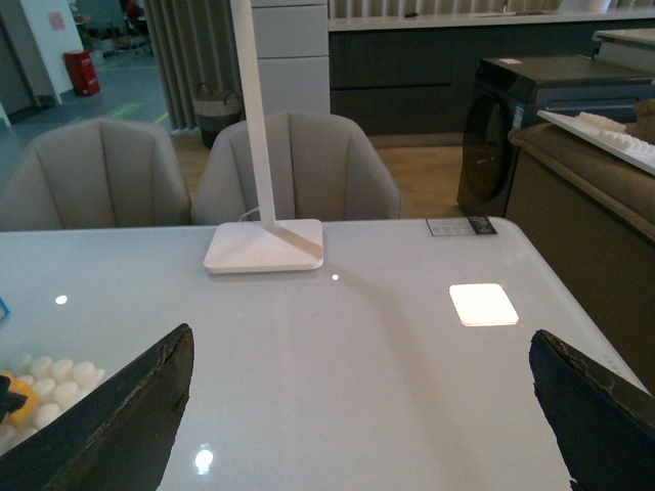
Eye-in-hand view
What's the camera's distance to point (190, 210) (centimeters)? Point (190, 210) sits 97.8 centimeters from the camera.
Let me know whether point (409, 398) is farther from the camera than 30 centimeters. Yes
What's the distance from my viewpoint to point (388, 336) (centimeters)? From the lens, point (388, 336) is about 60.6 centimeters away.
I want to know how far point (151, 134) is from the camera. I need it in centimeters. In this image, the depth of point (151, 134) is roughly 101.4 centimeters.
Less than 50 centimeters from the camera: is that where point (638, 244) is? No
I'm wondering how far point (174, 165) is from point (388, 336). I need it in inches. distance from point (388, 336) to point (174, 165) is roughly 28.0 inches
